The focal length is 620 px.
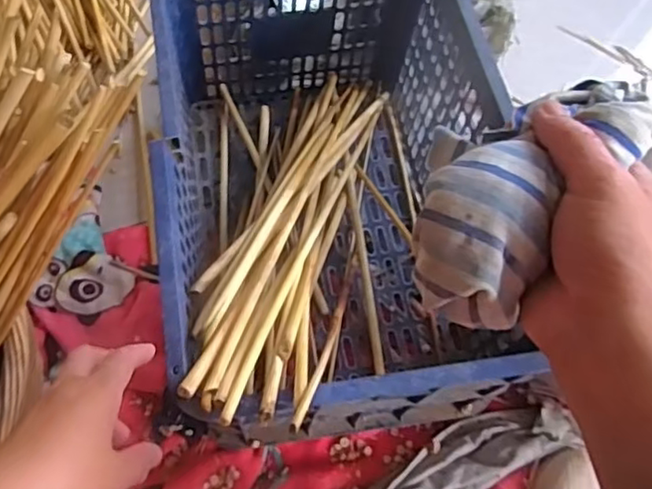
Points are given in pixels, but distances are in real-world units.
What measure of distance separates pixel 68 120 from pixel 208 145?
1.538 feet

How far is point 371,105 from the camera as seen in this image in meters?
0.884

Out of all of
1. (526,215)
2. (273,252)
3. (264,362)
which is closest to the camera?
(526,215)

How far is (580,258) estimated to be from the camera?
0.903ft

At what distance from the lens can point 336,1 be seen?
2.480 ft

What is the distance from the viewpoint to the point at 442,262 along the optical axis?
296 millimetres

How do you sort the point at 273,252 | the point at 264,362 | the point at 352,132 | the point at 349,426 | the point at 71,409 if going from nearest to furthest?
the point at 71,409
the point at 264,362
the point at 273,252
the point at 349,426
the point at 352,132

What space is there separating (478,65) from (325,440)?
1.480 feet

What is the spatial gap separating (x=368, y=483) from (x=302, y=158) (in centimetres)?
36.9

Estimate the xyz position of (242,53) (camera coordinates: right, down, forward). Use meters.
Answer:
(-0.112, -0.257, 0.803)

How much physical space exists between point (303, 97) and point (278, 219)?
323 mm

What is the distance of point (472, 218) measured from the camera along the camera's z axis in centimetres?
29.1

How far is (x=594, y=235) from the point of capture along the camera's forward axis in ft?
0.893

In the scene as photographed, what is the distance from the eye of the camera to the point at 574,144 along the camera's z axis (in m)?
0.291

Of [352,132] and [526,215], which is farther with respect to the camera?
[352,132]

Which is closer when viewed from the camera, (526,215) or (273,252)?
(526,215)

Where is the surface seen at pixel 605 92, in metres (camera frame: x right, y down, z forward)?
(0.139, -0.078, 0.324)

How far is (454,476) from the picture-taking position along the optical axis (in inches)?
28.47

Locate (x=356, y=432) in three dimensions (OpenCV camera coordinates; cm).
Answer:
(3.1, 21.1, 75.6)

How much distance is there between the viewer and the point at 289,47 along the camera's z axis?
2.690 ft

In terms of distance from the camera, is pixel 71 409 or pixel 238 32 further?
pixel 238 32

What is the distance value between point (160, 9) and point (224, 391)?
1.265ft

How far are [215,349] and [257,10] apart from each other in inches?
17.45
